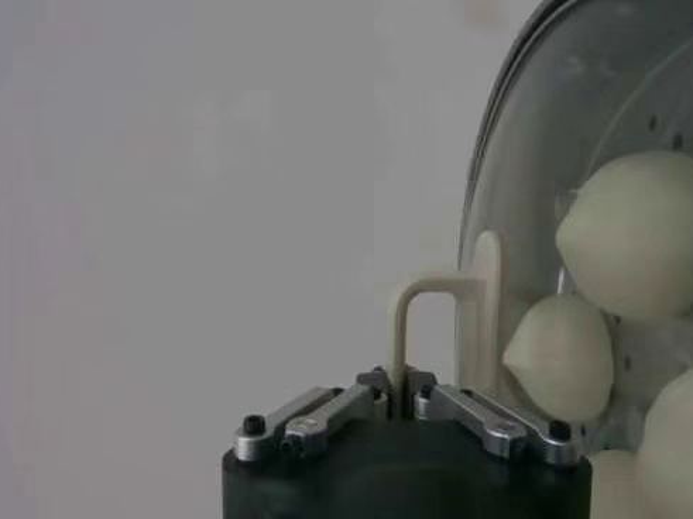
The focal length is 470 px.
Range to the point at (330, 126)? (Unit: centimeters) It's about 51.7 centimeters away.
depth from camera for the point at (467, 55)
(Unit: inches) Roughly 20.2 inches from the viewpoint.
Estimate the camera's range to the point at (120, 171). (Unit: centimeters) The depth is 53.1 centimeters.
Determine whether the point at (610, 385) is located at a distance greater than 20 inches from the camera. No.
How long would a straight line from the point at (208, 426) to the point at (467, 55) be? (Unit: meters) Close to 0.510 meters.
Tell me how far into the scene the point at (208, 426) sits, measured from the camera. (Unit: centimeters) Somewhere near 53.1 centimeters.
